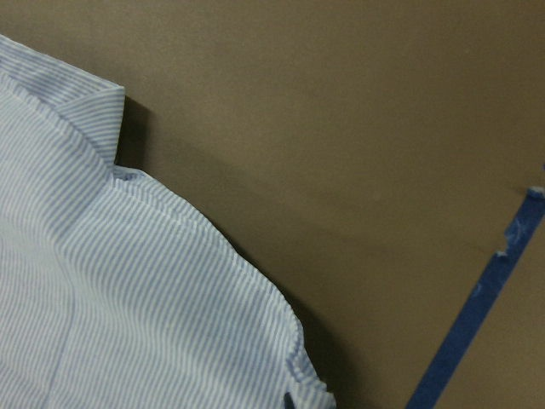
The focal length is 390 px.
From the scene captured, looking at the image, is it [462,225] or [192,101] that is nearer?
[462,225]

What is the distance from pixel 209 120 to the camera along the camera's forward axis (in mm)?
194

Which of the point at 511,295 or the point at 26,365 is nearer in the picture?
the point at 511,295

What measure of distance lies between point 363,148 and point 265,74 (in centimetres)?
5.9

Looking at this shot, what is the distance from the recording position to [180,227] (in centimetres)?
17.6

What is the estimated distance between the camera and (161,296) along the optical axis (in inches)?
6.51

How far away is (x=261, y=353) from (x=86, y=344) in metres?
0.085

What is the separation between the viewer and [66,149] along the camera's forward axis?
17.9cm

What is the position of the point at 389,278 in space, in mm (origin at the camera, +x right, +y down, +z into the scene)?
(52, 34, 176)

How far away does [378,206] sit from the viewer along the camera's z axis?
0.584 ft

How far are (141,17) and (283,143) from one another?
10.0cm

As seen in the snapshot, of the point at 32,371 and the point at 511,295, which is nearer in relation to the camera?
the point at 511,295

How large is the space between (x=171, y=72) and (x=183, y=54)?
11 mm

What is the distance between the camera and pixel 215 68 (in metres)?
0.194

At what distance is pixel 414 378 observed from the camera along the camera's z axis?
17.3cm

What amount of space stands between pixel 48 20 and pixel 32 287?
0.464 ft

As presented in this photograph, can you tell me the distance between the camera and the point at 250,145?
0.189 meters

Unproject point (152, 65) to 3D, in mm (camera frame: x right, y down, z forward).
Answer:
(-61, -70, 200)

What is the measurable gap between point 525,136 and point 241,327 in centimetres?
14.6

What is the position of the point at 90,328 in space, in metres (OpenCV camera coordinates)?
(-0.084, 0.057, 0.180)

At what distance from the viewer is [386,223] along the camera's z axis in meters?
0.177
